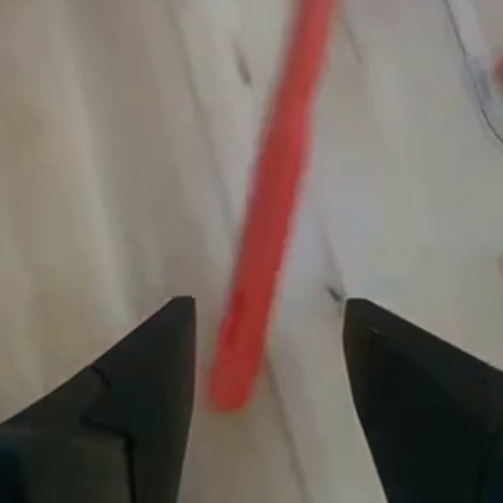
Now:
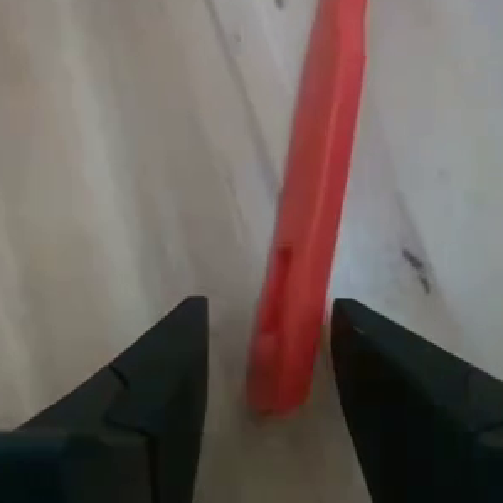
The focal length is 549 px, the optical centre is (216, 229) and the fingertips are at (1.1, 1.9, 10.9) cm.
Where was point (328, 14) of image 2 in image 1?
[284, 100]
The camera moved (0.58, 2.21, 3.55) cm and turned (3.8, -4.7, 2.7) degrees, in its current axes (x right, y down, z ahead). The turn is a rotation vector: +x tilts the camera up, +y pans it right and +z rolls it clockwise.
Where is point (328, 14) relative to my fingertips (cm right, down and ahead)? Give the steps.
Match in image 1: (284, 100)
Lens distortion: small
Without the rotation = (284, 100) rotated by (-3.8, 4.7, -2.7) degrees = (324, 132)
Shift in y = 132 - 14 = 118 px
Pixels from centre = 132 - 229 = -97 px
Depth = (focal length · move down - pixels from centre · move ahead) / shift = (549 · 2.21 - (-97) · 3.55) / 118 = (1213.29 - (-344.35)) / 118 = 1557.64 / 118 = 13.2 cm
Right of the camera = (x - centre x) · depth / focal length = (328 - 216) · 13.2 / 549 = 2.7 cm
Down from the camera = (y - centre y) · depth / focal length = (14 - 229) · 13.2 / 549 = -5.2 cm
From the fingertips = (right, down, depth) - fingertips = (2.7, -5.2, 13.2) - (1.1, 1.9, 10.9) = (1.6, -7.1, 2.3) cm
Would closing now pinch that exact spot? no
